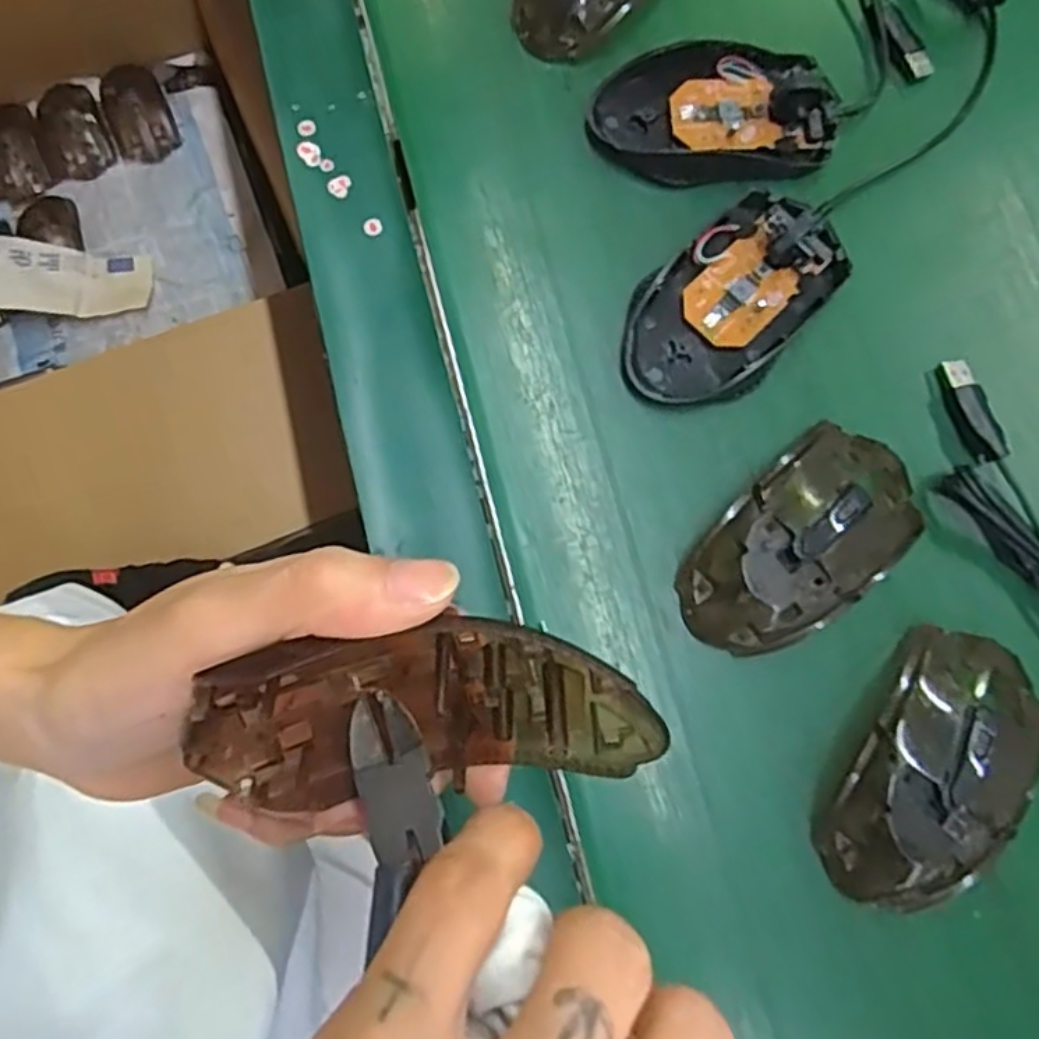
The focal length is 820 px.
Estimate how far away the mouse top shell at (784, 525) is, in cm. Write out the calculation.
Edge pixels: (704, 644), (895, 453)
Actual span: about 10.9 cm
Apparent span = sqrt((895 - 704)^2 + (644 - 453)^2) = 270 px
Depth = focal length * actual span / apparent span = 820 * 10.9 / 270 = 33.1 cm
